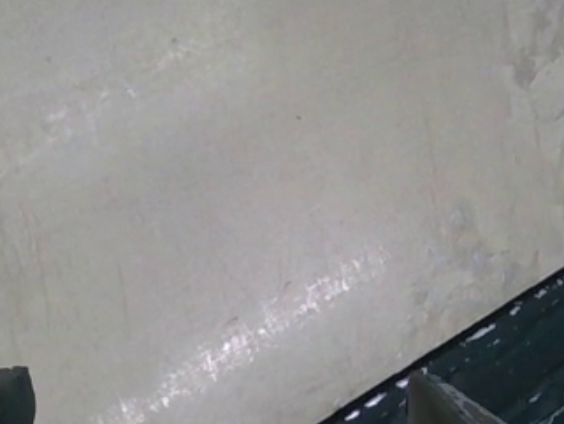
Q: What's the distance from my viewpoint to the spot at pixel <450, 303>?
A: 38.3cm.
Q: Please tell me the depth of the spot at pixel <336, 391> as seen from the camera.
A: 35.6cm.
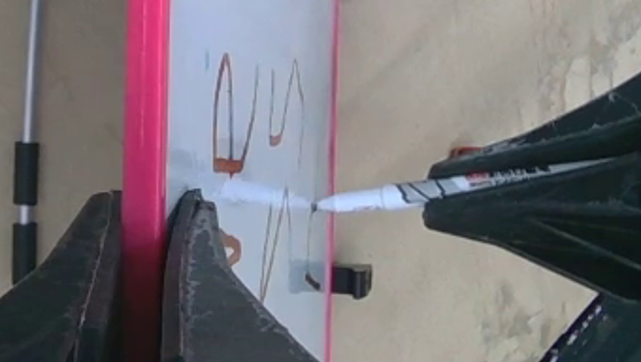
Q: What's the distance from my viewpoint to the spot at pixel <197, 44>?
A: 14.7cm.
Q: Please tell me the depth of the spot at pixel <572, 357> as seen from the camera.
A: 53.5cm.
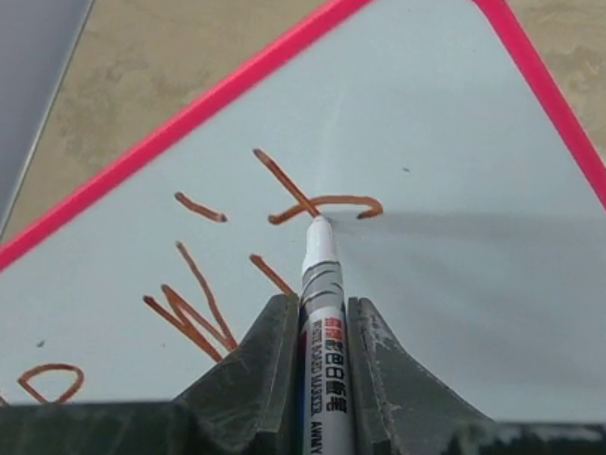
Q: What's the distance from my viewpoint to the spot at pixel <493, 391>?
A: 22.7cm.
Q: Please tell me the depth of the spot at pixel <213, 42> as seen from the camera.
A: 54.8cm.
